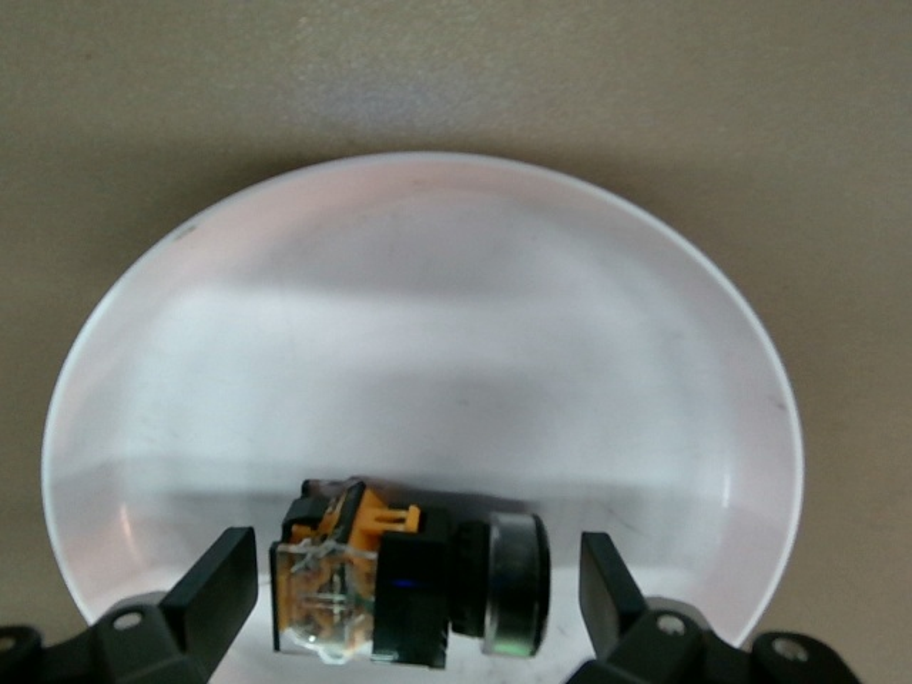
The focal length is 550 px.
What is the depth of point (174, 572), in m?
0.15
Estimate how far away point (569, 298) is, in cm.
13.4
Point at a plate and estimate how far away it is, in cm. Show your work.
Location: (479, 328)
Opposite edges: (49, 418), (797, 418)
Size in the image = 797 - 49 = 748 px
Real size ≈ 16.8 cm
Depth = focal length · real size / size in the image = 550 · 16.8 / 748 = 12.4 cm
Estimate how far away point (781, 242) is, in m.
0.13
